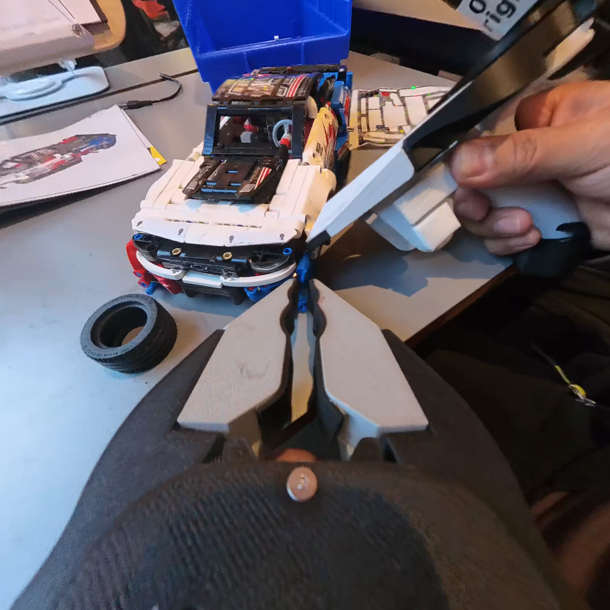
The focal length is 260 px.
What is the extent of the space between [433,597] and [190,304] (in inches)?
6.86

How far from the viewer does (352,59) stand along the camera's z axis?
1.414 feet

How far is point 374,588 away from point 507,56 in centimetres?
16.5

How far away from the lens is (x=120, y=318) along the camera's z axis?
0.156 metres

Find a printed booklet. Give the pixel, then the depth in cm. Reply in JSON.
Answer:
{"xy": [72, 158], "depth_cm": 29.9}

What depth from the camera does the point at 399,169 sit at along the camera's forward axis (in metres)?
0.120

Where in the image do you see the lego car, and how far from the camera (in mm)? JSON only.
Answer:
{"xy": [240, 185], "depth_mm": 154}

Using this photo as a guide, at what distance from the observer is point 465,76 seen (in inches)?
4.97

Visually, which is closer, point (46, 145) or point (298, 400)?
point (298, 400)

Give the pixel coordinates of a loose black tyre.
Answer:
(127, 333)

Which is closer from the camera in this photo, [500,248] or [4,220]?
[500,248]

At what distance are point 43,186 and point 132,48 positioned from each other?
1746 millimetres

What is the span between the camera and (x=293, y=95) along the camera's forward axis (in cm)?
18.6

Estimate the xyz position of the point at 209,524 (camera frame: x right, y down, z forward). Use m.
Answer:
(-0.017, 0.038, 0.045)

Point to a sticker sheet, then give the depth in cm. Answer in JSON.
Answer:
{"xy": [389, 115], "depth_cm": 30.5}

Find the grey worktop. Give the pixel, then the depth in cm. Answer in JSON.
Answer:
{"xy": [49, 379], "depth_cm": 15.1}

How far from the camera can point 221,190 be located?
0.153 m

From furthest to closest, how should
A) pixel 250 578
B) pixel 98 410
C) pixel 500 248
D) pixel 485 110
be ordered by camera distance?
pixel 500 248 → pixel 98 410 → pixel 485 110 → pixel 250 578

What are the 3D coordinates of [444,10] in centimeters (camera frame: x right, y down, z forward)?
(17.5, -36.9, 32.1)

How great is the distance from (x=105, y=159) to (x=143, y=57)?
5.633ft

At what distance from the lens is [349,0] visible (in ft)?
1.040

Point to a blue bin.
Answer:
(264, 36)

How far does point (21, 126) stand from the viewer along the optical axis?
370 millimetres
